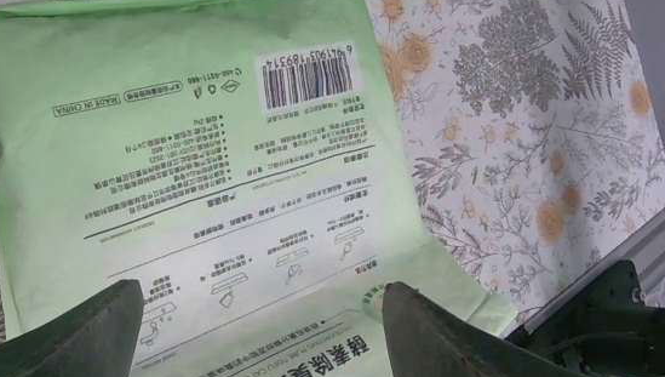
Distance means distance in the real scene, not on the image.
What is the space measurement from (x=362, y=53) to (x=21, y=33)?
7.48 inches

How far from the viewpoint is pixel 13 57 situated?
21.5cm

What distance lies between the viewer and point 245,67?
0.276 metres

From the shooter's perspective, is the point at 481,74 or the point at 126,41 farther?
the point at 481,74

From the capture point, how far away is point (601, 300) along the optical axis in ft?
1.637

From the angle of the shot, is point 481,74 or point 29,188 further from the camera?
point 481,74

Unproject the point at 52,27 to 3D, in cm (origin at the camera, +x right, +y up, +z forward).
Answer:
(-12.8, 7.4, 22.8)

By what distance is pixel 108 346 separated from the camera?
4.37 inches

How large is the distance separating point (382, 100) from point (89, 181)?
0.185 metres

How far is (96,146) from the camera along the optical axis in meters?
0.232

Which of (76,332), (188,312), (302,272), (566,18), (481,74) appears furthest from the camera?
(566,18)

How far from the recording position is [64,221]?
0.741ft

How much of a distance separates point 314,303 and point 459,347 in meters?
0.231

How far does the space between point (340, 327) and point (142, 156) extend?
147 millimetres

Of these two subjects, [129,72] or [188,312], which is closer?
[129,72]

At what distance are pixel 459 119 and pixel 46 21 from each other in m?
0.311

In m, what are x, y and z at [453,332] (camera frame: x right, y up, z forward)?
(0.023, -0.028, 0.103)

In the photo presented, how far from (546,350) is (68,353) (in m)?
0.439

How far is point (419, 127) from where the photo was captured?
40.9cm

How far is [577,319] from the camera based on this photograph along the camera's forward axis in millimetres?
475

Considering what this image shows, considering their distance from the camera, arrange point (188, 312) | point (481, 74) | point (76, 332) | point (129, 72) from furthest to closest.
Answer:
point (481, 74) > point (188, 312) > point (129, 72) > point (76, 332)

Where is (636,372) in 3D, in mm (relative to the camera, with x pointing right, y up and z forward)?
(241, -148, 435)

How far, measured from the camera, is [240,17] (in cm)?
28.2
